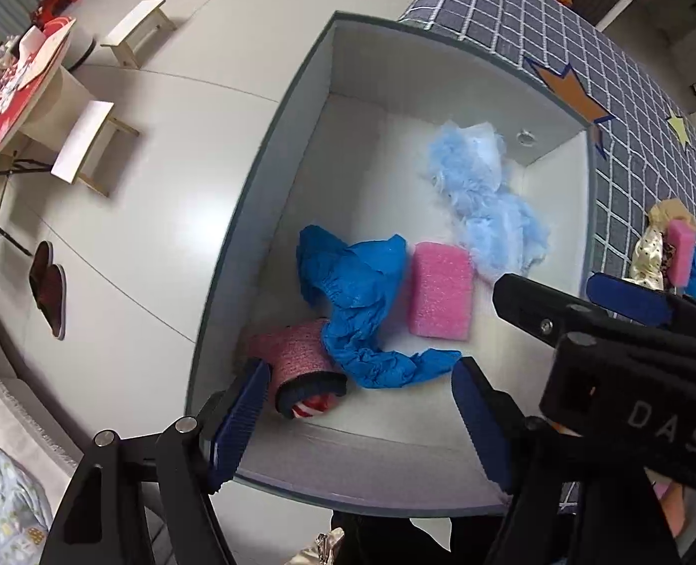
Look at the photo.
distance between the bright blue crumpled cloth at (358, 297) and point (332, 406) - 9.7 cm.
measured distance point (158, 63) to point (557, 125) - 133.9 cm.
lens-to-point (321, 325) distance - 20.9 cm.
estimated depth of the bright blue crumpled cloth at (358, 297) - 18.7 cm.
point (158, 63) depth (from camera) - 80.9 cm.
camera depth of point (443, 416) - 23.1 cm.
